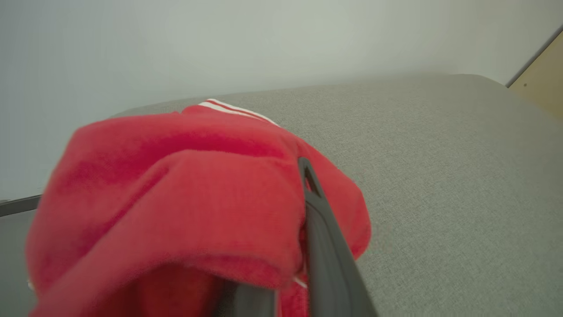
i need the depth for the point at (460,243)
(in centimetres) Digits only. 21.1
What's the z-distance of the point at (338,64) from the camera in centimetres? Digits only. 46.0
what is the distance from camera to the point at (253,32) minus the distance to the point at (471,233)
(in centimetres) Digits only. 14.3
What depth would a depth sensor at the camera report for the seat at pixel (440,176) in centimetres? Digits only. 25.9
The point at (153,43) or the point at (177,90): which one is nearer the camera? point at (153,43)
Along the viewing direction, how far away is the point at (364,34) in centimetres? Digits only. 41.7
